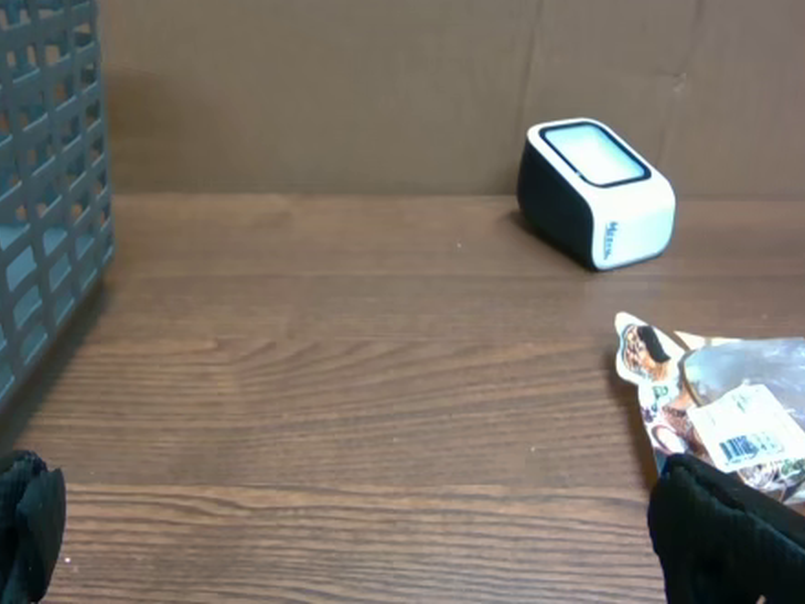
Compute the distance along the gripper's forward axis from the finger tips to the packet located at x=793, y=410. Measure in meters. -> approximately 0.163 meters
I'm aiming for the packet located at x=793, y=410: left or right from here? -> right
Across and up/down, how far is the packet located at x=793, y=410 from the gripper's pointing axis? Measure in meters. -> right 0.227 meters, down 0.116 meters
